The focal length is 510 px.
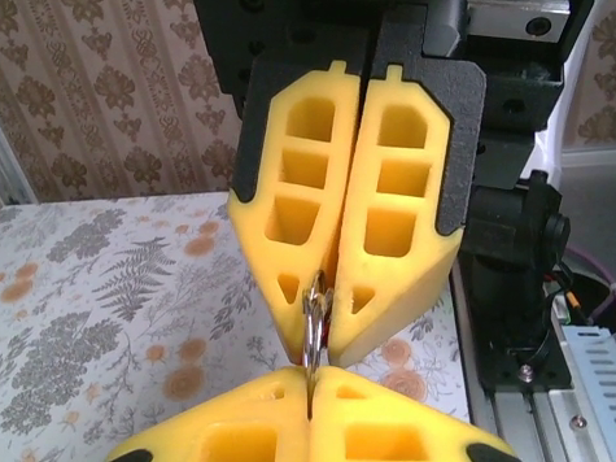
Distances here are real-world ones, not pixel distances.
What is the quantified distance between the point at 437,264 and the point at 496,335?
0.394m

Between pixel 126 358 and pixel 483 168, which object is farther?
pixel 126 358

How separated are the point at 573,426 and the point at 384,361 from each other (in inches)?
6.14

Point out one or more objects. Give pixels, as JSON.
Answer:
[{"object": "keyring", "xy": [314, 316]}]

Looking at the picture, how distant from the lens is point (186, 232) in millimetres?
691

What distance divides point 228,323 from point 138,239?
0.766 feet

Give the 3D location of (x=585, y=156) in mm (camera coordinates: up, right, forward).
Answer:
(101, 377, 684)

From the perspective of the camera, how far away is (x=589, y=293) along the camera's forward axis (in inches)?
19.59

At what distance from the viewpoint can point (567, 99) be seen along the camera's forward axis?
1.371 feet

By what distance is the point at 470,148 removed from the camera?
110 mm

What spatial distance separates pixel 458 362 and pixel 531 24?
0.377 m

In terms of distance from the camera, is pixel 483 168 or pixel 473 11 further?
pixel 483 168

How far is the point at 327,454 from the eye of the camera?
64 mm

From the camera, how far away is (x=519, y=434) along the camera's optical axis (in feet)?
1.298

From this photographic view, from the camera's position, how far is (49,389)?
1.634 feet

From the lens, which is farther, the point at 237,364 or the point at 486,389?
the point at 237,364

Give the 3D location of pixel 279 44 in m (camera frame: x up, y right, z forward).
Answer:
(0.051, -0.008, 0.137)

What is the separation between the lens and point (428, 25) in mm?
118
